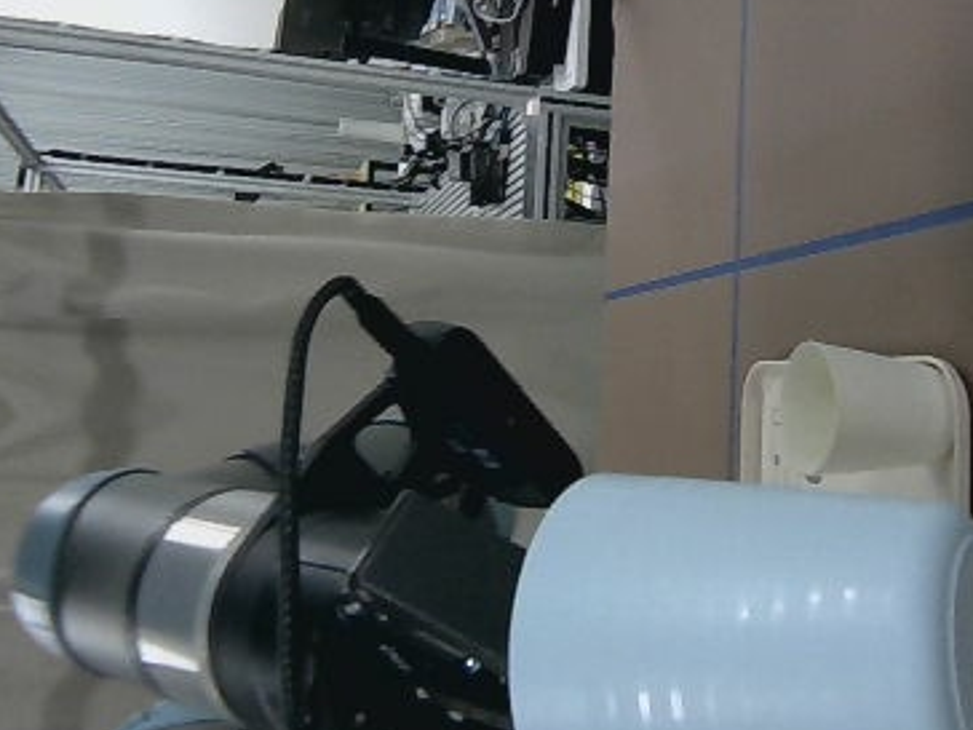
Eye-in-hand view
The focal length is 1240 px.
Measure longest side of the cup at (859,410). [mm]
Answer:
102 mm
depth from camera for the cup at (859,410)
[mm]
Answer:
686 mm
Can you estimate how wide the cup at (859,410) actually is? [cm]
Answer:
6.5 cm
